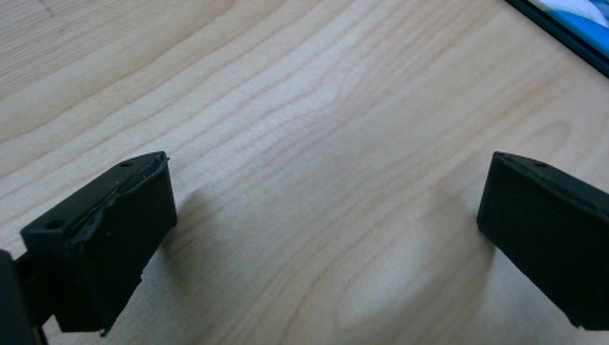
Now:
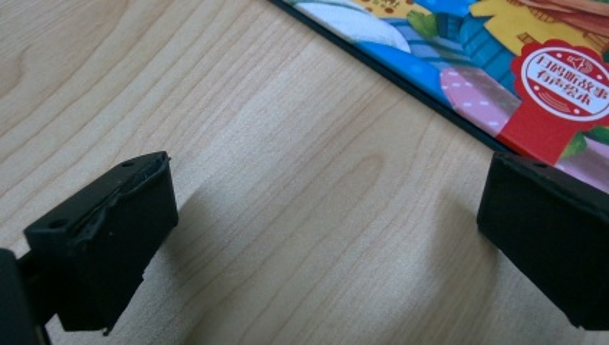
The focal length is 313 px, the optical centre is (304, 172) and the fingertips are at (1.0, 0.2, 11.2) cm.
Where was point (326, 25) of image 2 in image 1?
out of view
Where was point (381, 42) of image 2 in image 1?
[577, 13]
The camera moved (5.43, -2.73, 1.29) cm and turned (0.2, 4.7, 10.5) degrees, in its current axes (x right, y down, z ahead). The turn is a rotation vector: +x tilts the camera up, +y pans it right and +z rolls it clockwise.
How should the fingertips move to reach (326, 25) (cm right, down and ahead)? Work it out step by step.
Same point in image 1: out of view, so can't triangulate
Depth by eye ≈ 12.4 cm
Right of the camera = (x − centre x) × depth ÷ focal length = (326 − 304) × 12.4 ÷ 313 = 0.9 cm
Down from the camera = (y − centre y) × depth ÷ focal length = (25 − 172) × 12.4 ÷ 313 = -5.8 cm
From the fingertips = (right, down, depth) − fingertips = (0.9, -5.8, 12.4) − (1.0, 0.2, 11.2) = (-0.1, -6.0, 1.2) cm
Between the fingers? no
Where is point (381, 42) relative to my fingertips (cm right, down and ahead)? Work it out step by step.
Same point in image 1: (577, 13)
Lens distortion: small
With the camera's turn undone = (577, 13) rotated by (-0.2, -4.7, -10.5) degrees = (504, -18)
Parallax in x = 504 − 381 = 123 px
Pixels from centre = 504 − 304 = 200 px
Depth = (focal length × move right − pixels from centre × move ahead) ÷ parallax = (313 × 5.43 − 200 × 1.29) ÷ 123 = (1699.59 − 258) ÷ 123 = 1441.59 ÷ 123 = 11.7 cm
Right of the camera = (x − centre x) × depth ÷ focal length = (381 − 304) × 11.7 ÷ 313 = 2.9 cm
Down from the camera = (y − centre y) × depth ÷ focal length = (42 − 172) × 11.7 ÷ 313 = -4.9 cm
From the fingertips = (right, down, depth) − fingertips = (2.9, -4.9, 11.7) − (1.0, 0.2, 11.2) = (1.9, -5.1, 0.5) cm
Between the fingers? no
